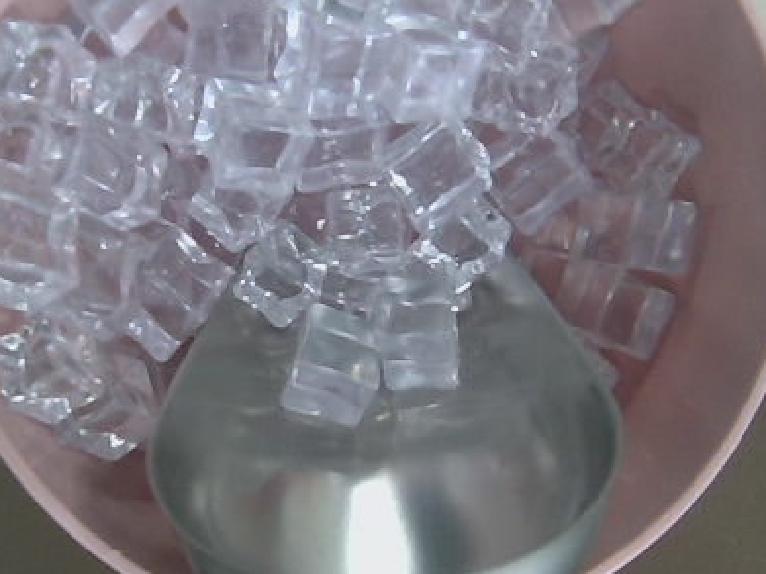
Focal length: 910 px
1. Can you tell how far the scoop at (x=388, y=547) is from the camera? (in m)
0.161 m
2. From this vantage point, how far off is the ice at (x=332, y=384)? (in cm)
19.4 cm
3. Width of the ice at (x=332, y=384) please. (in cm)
1.9 cm
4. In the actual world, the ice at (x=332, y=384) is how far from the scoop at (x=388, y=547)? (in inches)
1.8 in
